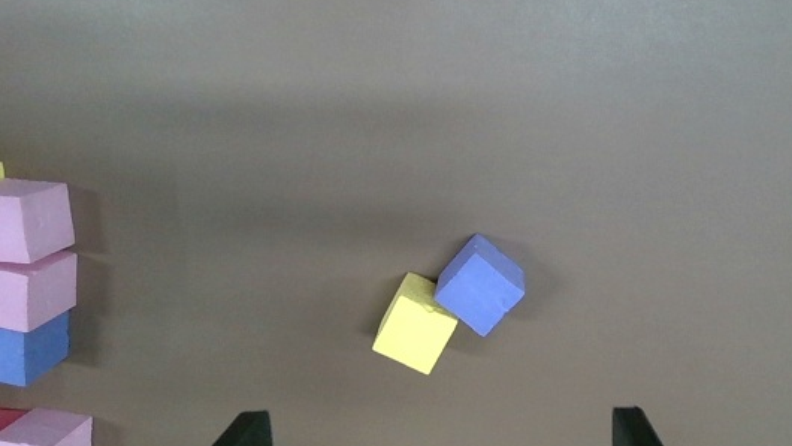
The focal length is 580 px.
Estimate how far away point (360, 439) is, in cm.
62.8
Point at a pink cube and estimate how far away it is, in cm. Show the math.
Position in the image: (38, 291)
Edge pixels: (38, 261), (38, 325)
Apparent size = 325 - 261 = 64 px
True size ≈ 6.2 cm
Depth = focal length · true size / apparent size = 580 · 6.2 / 64 = 56.2 cm
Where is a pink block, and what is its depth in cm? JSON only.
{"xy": [48, 445], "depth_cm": 57.7}
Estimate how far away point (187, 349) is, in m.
0.606
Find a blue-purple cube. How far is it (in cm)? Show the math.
Position in the image: (483, 283)
Edge pixels: (456, 314), (506, 256)
Apparent size = √((506 - 456)² + (314 - 256)²) = 77 px
True size ≈ 7.2 cm
Depth = focal length · true size / apparent size = 580 · 7.2 / 77 = 54.2 cm
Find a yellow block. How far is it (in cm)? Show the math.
Position in the image: (416, 328)
Edge pixels: (400, 360), (434, 293)
Apparent size = √((434 - 400)² + (360 - 293)²) = 75 px
True size ≈ 6.8 cm
Depth = focal length · true size / apparent size = 580 · 6.8 / 75 = 52.6 cm
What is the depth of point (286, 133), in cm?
54.1
